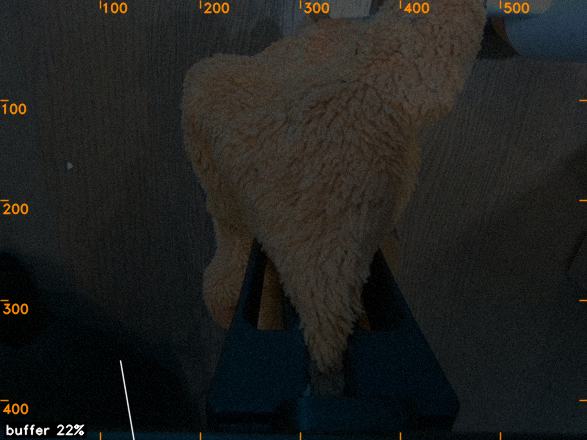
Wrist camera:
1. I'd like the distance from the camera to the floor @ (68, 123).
14.8 in
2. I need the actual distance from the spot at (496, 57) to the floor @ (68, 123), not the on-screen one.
16.0 in
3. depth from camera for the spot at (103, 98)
14.4 in
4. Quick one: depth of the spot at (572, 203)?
16.5 in
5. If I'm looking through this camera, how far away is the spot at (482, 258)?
17.8 in
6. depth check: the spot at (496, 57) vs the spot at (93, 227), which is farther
the spot at (93, 227)
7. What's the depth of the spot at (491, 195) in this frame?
16.5 in
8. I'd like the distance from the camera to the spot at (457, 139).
15.5 in
